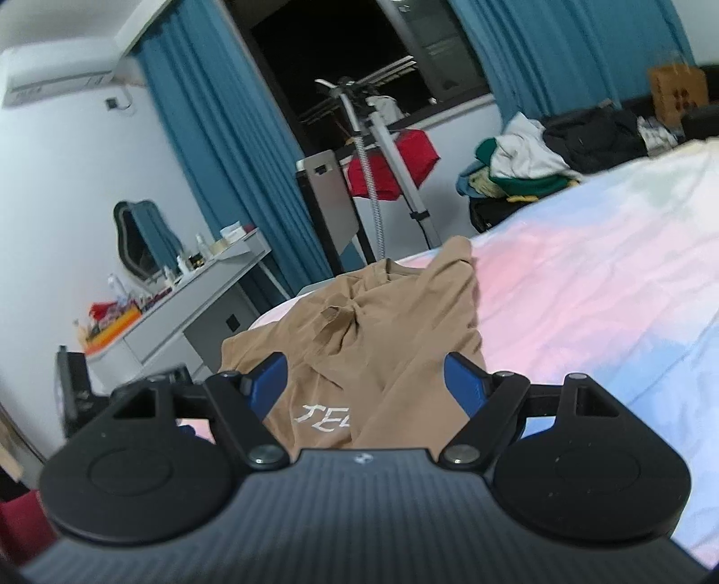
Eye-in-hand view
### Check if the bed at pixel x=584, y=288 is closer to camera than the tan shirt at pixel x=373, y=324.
yes

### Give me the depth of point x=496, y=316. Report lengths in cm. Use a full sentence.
From the lens, point x=496, y=316 is about 38.2 cm away.

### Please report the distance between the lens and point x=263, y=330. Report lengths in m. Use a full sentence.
In this image, the depth of point x=263, y=330 is roughly 0.579 m.

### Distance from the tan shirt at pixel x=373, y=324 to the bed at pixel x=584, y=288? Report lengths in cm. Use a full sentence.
The distance from the bed at pixel x=584, y=288 to the tan shirt at pixel x=373, y=324 is 27.5 cm.

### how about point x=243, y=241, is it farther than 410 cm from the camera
no

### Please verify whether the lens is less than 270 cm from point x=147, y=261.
yes

